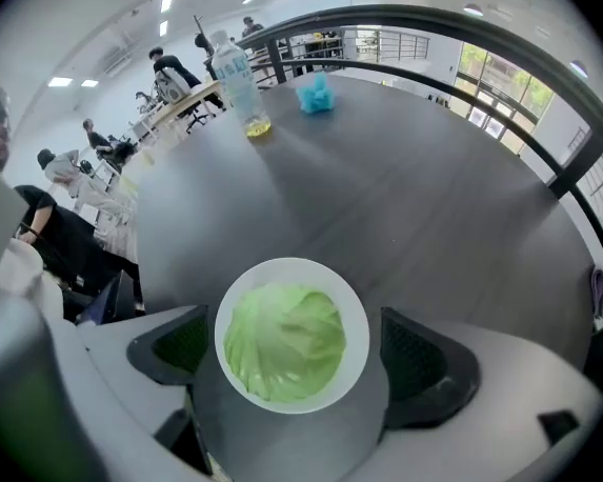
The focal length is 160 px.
Tell me how far into the scene the dark table at [427, 179] sits, measured from the camera.
Answer:
approximately 187 mm
Tell me if the white bowl at [293, 266] is nearer to the camera than 70 mm. Answer yes or no.
Answer:
no
Which one's further back, the point at [149, 214] or the point at [389, 302]?
Answer:
the point at [149, 214]
What distance is the point at [173, 298] from the camera at?
Answer:
approximately 168 mm
in the picture how much farther away the point at [299, 112] is than the point at [194, 216]
Answer:
approximately 88 mm
From where this photo was taken, how far away is the point at [363, 287]?
Answer:
approximately 148 mm
Range to the point at [144, 242]?
Answer:
approximately 218 mm
